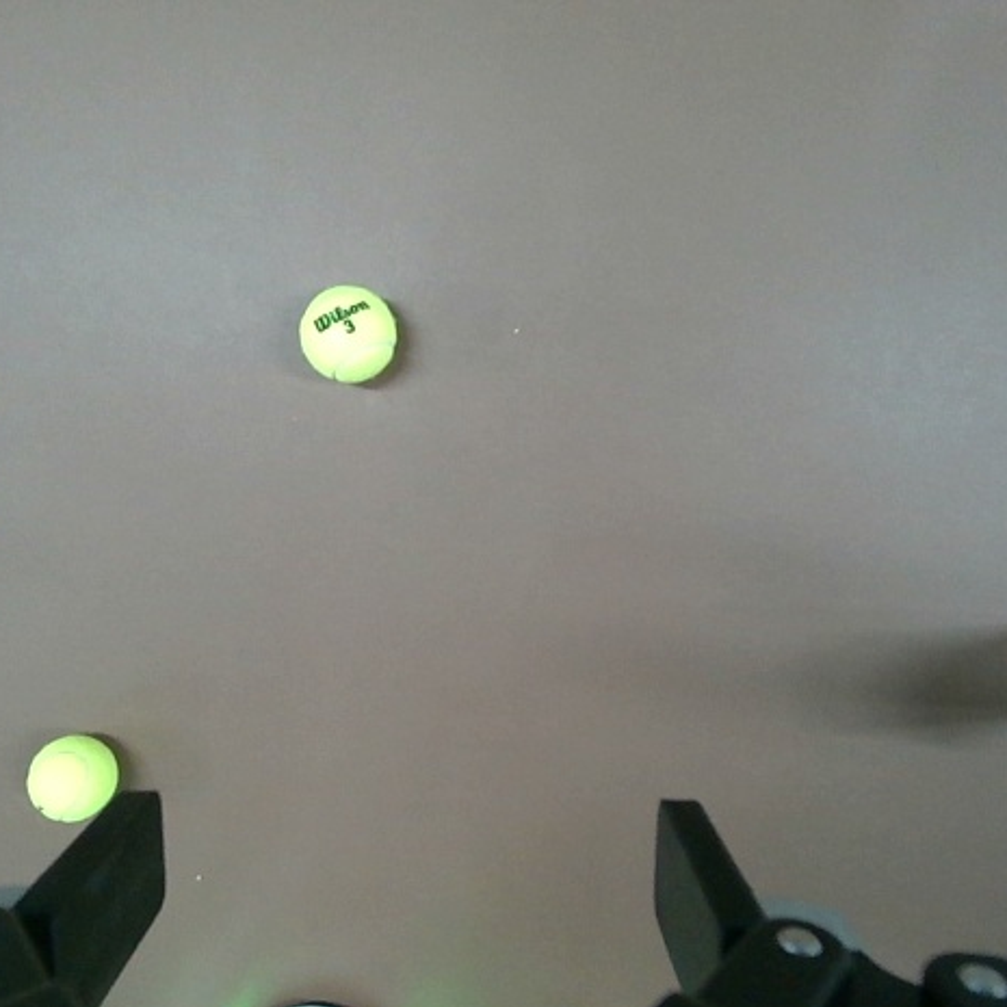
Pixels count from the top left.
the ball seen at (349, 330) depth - 58 centimetres
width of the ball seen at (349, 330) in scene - 7 centimetres
